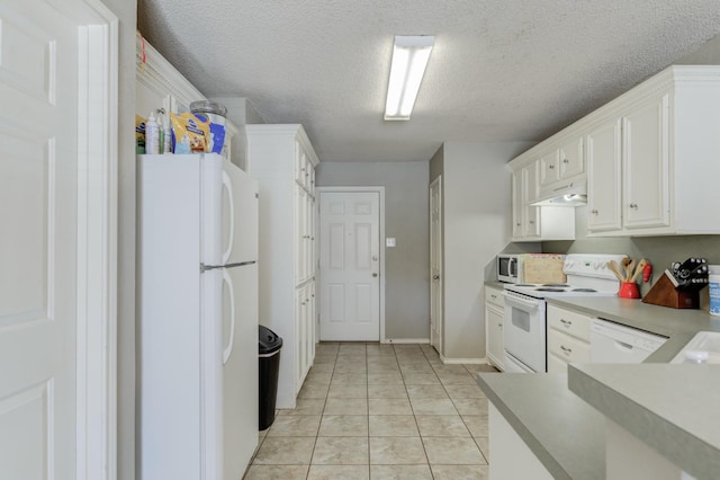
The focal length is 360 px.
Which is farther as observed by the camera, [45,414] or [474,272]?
[474,272]

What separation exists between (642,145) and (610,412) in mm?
2301

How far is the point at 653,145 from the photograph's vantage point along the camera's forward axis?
6.70ft

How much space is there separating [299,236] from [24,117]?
209cm

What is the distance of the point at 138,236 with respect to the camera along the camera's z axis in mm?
1519

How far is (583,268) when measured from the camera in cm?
303

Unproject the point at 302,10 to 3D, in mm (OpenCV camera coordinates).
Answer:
(-277, -1095, 1702)

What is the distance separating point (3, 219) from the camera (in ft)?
3.22

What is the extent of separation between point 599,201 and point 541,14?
4.51 ft

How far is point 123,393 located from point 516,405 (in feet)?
4.45

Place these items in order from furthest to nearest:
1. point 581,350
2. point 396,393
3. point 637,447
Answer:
point 396,393
point 581,350
point 637,447

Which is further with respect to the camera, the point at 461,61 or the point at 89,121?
the point at 461,61

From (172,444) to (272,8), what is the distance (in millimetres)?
1999

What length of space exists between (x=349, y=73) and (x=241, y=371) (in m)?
1.90

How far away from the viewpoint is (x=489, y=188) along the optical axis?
12.6 ft

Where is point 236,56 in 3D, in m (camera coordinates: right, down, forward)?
(-0.73, -1.09, 2.12)

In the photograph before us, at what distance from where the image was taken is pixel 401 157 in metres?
4.55

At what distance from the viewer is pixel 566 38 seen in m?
1.96

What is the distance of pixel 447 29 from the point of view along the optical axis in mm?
1861

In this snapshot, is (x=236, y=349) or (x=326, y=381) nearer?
(x=236, y=349)

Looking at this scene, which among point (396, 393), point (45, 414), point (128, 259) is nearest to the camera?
point (45, 414)

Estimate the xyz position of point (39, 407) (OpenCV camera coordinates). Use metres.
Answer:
(-0.96, 0.50, 1.07)

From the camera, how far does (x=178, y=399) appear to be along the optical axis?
150 cm
